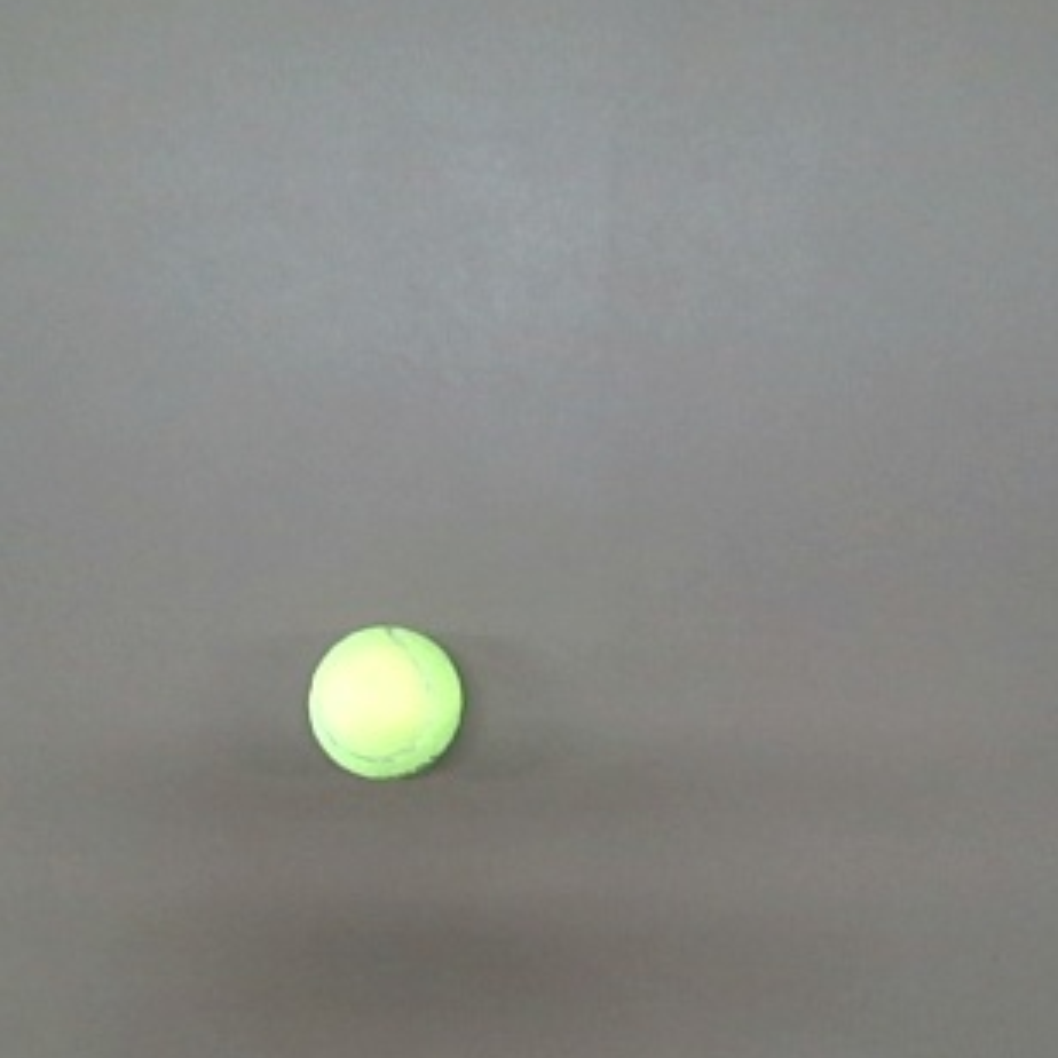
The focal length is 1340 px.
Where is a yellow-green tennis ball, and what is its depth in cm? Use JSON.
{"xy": [386, 705], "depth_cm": 56.2}
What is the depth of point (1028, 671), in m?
0.61
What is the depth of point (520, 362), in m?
0.59
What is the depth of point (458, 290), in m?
0.59
